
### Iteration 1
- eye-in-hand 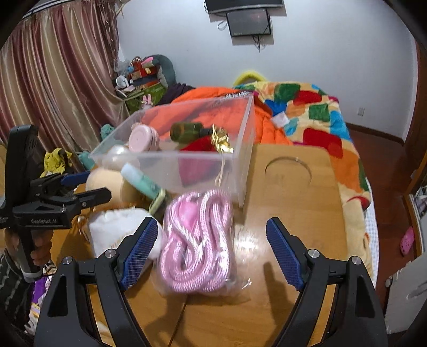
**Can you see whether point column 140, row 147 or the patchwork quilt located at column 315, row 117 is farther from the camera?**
the patchwork quilt located at column 315, row 117


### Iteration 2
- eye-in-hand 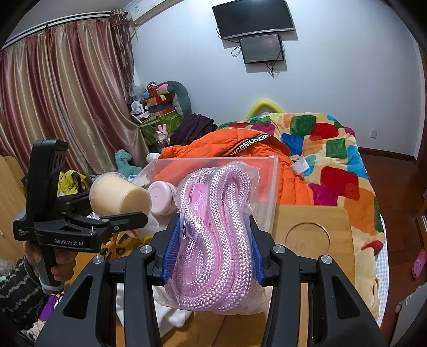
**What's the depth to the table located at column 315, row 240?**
approximately 18.9 cm

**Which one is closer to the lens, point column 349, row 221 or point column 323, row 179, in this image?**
point column 349, row 221

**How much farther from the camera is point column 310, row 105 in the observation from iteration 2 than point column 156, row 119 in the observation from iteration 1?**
99.5 cm

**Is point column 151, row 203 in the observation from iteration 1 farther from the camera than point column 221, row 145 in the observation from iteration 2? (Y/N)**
N


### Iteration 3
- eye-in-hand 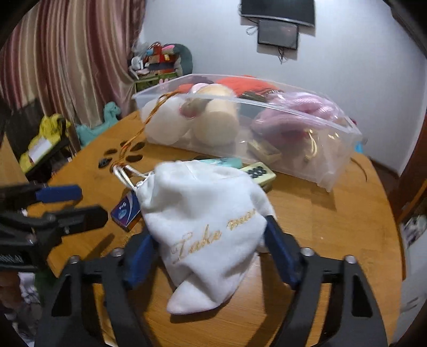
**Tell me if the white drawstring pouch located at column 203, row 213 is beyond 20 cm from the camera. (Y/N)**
N

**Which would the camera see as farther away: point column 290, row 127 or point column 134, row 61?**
point column 134, row 61

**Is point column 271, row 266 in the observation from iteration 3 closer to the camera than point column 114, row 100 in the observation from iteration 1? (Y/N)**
Y

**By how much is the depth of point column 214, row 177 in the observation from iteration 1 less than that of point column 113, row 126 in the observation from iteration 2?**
147.2 cm

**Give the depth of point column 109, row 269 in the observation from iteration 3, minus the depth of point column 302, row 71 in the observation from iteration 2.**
-108.7 cm

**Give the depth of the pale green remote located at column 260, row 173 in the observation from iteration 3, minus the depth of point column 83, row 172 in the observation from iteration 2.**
-120.6 cm

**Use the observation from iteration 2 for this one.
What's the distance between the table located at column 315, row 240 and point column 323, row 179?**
approximately 37.3 cm

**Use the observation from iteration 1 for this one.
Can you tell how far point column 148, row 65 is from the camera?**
approximately 143.5 cm

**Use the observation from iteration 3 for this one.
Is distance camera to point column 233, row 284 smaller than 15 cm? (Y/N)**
Y

